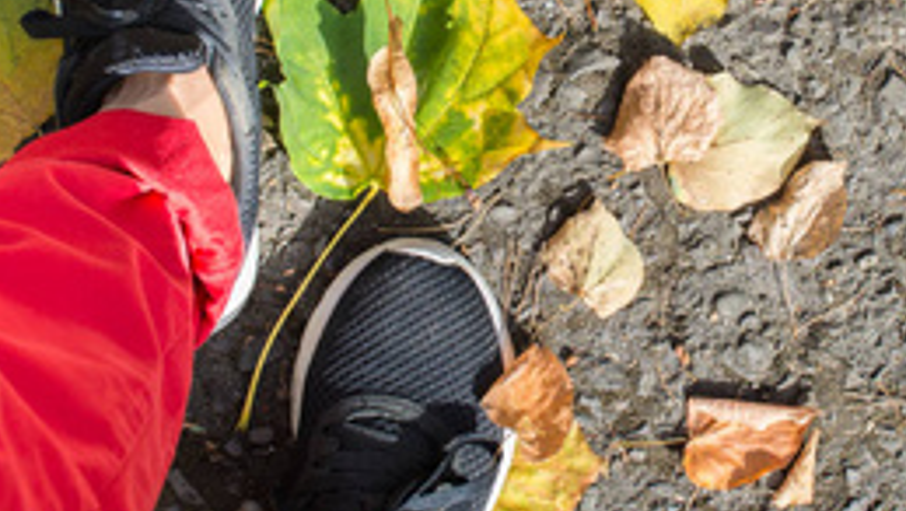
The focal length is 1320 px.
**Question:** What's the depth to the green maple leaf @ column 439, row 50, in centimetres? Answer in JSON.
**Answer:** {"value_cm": 57.9}

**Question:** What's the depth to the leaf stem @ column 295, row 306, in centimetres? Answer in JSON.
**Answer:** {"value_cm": 62.2}

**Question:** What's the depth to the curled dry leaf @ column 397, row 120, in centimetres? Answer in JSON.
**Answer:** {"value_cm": 56.9}

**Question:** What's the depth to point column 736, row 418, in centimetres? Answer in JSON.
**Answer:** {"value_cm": 62.0}

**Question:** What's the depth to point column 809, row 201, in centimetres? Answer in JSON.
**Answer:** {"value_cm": 61.5}

